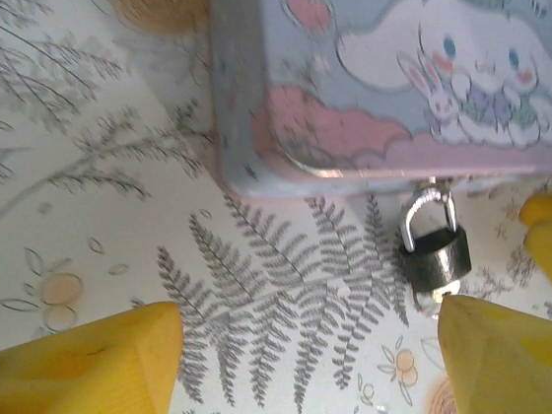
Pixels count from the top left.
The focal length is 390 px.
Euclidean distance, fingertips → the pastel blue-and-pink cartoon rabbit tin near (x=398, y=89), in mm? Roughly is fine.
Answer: 75
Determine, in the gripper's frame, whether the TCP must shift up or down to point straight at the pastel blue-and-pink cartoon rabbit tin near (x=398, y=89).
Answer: up
